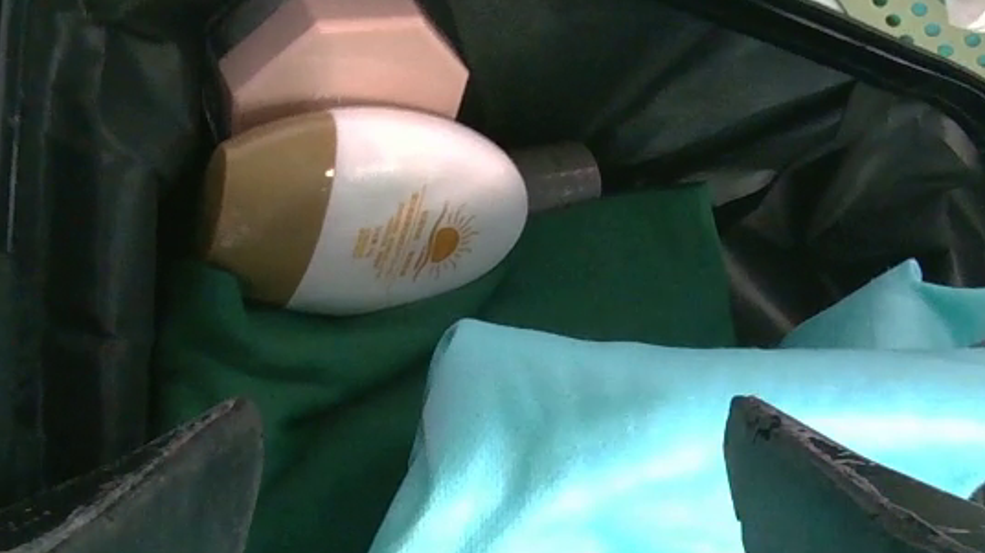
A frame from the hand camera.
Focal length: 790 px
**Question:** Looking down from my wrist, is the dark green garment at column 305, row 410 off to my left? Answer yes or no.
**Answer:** Yes

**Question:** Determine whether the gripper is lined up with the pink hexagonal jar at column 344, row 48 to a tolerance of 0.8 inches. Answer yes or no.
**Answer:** No

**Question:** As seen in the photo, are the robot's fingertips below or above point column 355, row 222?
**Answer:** The robot's fingertips appear below point column 355, row 222 in the photo.

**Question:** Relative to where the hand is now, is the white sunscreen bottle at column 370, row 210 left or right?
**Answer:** From what I can see, left.

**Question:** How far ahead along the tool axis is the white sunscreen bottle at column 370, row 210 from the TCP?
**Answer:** Estimated 0.066 meters.

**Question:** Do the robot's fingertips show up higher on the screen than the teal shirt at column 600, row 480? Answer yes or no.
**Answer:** Yes.

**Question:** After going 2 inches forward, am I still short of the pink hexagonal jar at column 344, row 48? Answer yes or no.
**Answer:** Yes

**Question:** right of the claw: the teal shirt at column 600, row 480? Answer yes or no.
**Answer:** Yes

